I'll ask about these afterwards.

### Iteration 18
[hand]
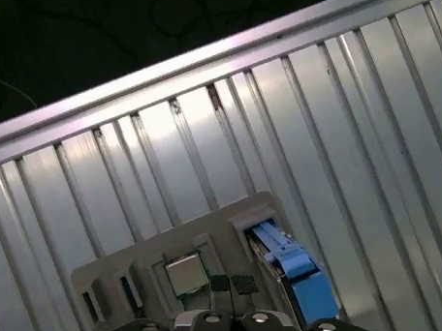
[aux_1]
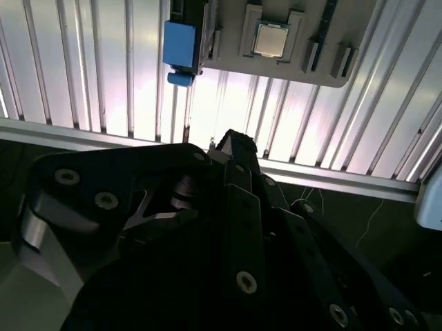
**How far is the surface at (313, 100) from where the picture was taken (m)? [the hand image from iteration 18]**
0.387

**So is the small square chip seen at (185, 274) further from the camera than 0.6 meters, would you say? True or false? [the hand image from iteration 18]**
false


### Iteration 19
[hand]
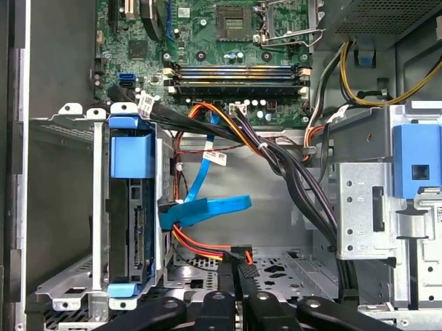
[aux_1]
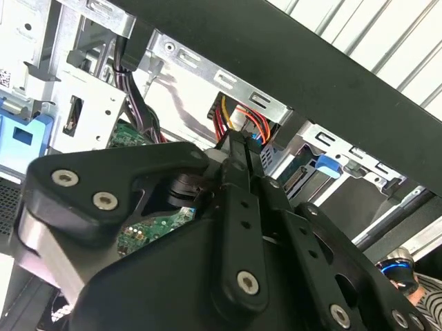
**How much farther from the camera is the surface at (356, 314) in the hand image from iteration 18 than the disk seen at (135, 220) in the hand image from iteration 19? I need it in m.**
0.208

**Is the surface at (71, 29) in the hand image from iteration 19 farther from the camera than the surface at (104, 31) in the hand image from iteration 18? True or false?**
false

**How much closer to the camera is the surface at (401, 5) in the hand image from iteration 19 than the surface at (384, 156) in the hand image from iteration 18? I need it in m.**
0.138

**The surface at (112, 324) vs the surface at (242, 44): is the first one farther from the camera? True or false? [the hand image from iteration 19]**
false

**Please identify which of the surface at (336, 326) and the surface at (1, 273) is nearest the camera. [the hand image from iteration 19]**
surface at (336, 326)

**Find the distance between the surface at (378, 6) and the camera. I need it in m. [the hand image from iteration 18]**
0.389

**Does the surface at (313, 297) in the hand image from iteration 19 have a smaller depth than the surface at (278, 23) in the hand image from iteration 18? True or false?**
true

